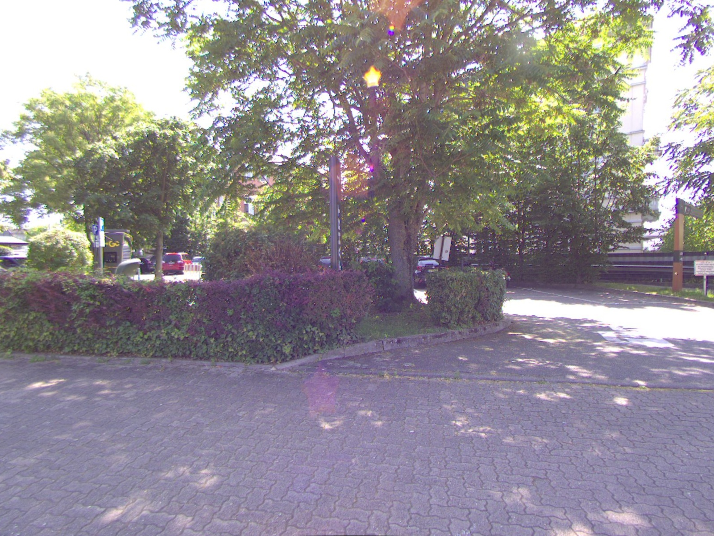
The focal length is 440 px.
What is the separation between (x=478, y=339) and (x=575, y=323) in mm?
3291

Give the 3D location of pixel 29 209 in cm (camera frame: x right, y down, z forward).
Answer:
(-1591, -274, 2127)

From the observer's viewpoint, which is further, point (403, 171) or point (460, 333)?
point (403, 171)

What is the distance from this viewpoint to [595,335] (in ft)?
25.2

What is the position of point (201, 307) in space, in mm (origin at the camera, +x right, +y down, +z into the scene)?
(-2009, 493, 5677)

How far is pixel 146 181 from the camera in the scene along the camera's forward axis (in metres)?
21.8

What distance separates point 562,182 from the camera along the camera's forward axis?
62.9 feet

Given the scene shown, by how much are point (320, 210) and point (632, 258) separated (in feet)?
62.3

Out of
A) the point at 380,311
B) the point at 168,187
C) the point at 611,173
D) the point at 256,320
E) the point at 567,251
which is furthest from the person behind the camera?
the point at 168,187

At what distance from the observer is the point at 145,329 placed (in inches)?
232

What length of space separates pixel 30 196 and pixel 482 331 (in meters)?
22.6

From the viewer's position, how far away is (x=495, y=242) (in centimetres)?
2254

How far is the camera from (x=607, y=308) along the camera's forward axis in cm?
1173

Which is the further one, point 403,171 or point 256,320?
point 403,171

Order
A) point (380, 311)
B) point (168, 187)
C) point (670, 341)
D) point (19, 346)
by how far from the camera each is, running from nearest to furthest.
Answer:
point (19, 346), point (670, 341), point (380, 311), point (168, 187)

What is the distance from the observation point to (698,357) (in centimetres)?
586

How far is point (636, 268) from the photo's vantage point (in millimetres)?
22060

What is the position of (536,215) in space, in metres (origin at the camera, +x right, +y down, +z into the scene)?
(7.91, -2.24, 19.43)

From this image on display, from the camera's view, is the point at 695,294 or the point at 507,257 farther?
the point at 507,257

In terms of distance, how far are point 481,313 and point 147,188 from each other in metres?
16.5

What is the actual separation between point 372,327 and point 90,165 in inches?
720

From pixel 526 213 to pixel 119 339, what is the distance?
18.5m

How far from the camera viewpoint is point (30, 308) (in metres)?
6.03
